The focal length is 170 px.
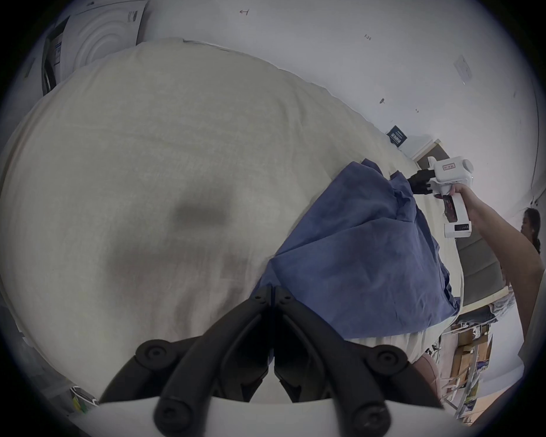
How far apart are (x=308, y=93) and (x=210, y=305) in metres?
0.646

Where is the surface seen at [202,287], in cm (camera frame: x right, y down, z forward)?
(-5.3, 5.2, 11.1)

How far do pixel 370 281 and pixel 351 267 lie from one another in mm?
33

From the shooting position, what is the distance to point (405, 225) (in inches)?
7.89

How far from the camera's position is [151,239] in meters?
0.108

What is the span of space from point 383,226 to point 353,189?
0.071 meters

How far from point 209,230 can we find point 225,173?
65 millimetres

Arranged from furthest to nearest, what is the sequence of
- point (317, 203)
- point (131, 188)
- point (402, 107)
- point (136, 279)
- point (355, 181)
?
point (402, 107) > point (355, 181) > point (317, 203) > point (131, 188) > point (136, 279)

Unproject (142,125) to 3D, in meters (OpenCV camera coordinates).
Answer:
(-0.164, -0.115, 0.144)

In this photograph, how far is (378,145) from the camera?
1.767ft

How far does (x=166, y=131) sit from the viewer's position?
15.6cm

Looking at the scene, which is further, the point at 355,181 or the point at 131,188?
the point at 355,181

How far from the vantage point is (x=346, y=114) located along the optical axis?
21.77 inches

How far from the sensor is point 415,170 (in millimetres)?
781

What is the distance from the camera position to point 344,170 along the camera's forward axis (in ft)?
0.802

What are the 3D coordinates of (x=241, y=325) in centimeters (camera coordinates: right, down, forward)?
(-1.5, 4.9, 6.5)

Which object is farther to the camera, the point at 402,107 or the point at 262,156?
the point at 402,107

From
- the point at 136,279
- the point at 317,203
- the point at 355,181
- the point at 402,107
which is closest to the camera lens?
the point at 136,279

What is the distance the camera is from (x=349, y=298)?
14.8 cm

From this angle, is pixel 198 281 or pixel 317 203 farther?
pixel 317 203

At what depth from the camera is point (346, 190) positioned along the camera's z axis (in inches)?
8.72

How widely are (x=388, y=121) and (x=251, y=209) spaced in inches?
50.34

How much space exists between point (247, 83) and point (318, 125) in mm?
200
